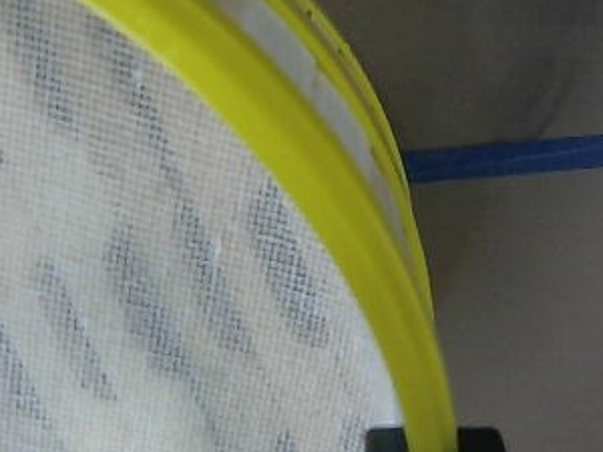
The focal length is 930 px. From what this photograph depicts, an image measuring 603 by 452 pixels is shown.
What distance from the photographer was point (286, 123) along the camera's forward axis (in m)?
0.119

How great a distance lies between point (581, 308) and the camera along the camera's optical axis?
0.280 m

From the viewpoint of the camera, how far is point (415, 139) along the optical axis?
0.261 m

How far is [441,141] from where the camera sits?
0.262 meters

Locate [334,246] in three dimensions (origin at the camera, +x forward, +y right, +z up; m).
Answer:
(0.125, 0.004, -0.003)

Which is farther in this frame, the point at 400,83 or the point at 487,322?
the point at 487,322

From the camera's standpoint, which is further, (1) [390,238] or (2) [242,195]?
(2) [242,195]

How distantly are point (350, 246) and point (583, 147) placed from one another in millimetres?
156

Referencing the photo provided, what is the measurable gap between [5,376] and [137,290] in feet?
0.107

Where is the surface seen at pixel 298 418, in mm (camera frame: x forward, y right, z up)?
(176, 0, -35)

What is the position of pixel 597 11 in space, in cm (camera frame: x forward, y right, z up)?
(24.5, 8.1, 5.8)

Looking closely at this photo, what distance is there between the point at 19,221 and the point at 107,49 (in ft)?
0.122

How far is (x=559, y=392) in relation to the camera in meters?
0.291

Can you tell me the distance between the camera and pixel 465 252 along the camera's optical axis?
27.4cm

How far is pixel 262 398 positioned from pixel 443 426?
46 mm

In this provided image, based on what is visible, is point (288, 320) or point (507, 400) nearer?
point (288, 320)

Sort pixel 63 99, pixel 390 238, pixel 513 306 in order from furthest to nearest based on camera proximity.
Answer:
pixel 513 306 → pixel 63 99 → pixel 390 238

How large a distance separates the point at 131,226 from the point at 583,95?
0.145 metres

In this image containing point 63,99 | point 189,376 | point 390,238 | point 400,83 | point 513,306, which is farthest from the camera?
point 513,306

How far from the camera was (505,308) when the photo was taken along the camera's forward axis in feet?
0.922

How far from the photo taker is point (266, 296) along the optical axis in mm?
167

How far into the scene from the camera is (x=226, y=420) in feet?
0.589

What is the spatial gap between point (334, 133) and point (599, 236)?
167 mm
